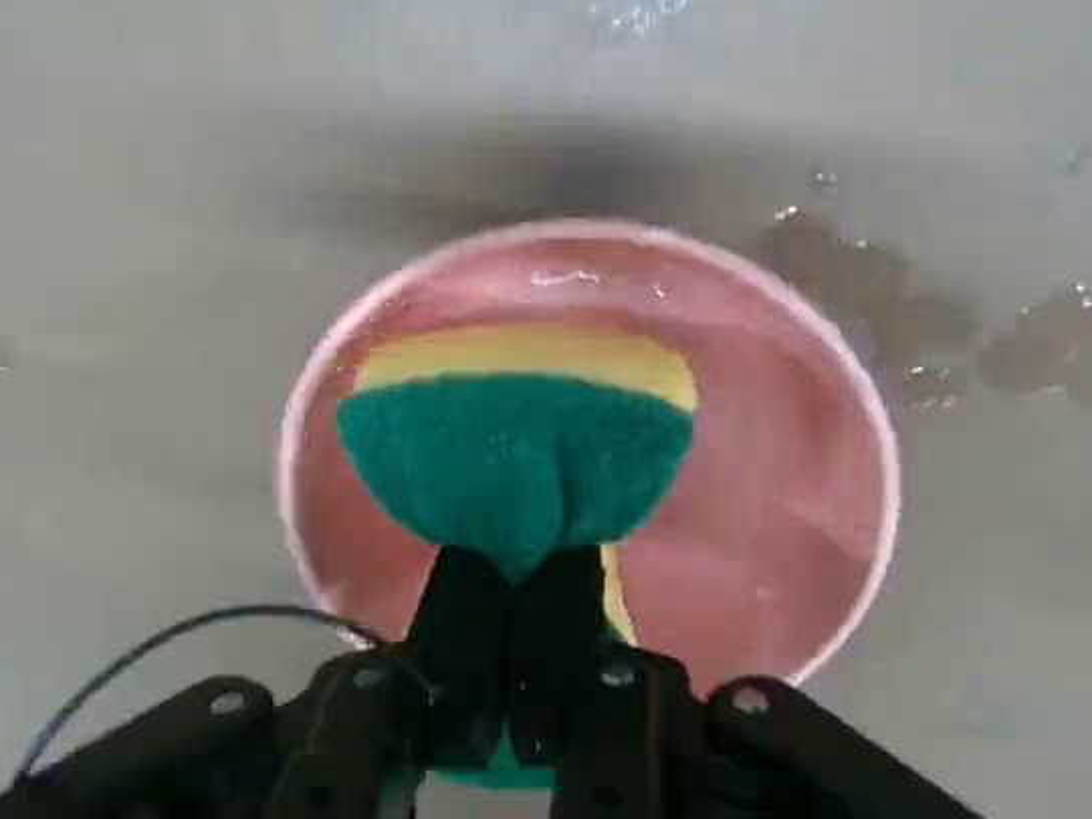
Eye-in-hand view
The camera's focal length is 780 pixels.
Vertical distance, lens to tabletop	20.6 centimetres
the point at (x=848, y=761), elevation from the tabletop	13.6 centimetres
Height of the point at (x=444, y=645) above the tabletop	11.5 centimetres
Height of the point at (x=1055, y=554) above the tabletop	0.0 centimetres
